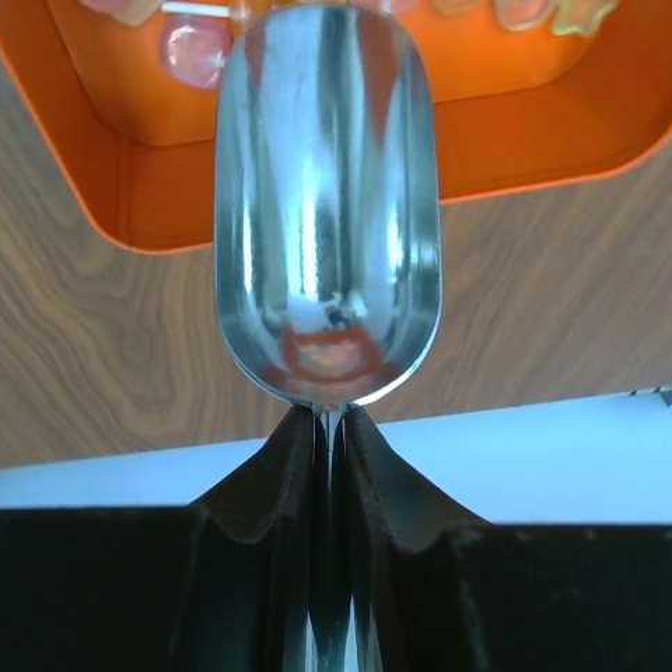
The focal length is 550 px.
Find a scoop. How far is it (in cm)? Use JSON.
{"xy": [328, 238], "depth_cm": 11.0}
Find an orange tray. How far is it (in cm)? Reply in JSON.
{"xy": [539, 108], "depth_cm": 20.3}
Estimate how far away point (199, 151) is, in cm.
20.1
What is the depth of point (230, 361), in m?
0.334
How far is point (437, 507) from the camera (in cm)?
7.8
